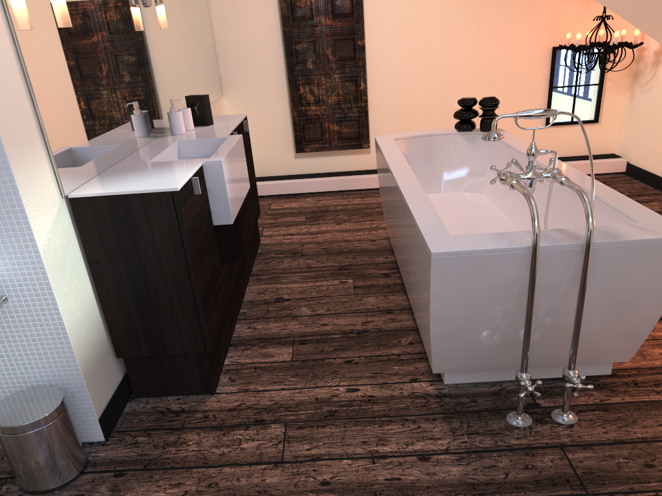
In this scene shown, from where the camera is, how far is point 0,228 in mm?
1665

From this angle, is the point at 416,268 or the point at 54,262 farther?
the point at 416,268

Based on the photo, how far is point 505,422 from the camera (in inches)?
79.0

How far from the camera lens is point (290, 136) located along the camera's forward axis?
4.99 m

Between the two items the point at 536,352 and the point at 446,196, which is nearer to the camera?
the point at 536,352

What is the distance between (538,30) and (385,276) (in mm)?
2821

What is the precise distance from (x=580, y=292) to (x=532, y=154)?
18.6 inches

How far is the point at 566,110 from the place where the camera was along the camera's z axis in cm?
491

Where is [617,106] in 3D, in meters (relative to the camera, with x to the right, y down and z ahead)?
(2.46, -1.41, 4.91)

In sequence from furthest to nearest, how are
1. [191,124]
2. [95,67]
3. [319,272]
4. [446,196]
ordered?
[446,196] > [319,272] > [191,124] > [95,67]

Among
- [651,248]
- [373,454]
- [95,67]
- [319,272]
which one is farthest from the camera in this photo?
[319,272]

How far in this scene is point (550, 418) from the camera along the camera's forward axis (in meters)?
2.01

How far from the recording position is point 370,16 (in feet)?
15.1

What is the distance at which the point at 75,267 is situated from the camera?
192 centimetres

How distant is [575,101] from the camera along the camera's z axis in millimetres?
4883

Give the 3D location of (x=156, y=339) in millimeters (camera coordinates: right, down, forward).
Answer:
(-653, 256, 2138)

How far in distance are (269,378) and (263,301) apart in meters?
0.73

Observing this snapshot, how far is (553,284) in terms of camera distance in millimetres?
1815

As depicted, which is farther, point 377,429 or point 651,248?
point 377,429

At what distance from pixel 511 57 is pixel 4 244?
14.0 feet

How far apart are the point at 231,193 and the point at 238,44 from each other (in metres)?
2.78

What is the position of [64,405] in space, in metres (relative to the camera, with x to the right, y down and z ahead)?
(-0.85, 0.43, 1.82)

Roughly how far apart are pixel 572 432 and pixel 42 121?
1.99 metres
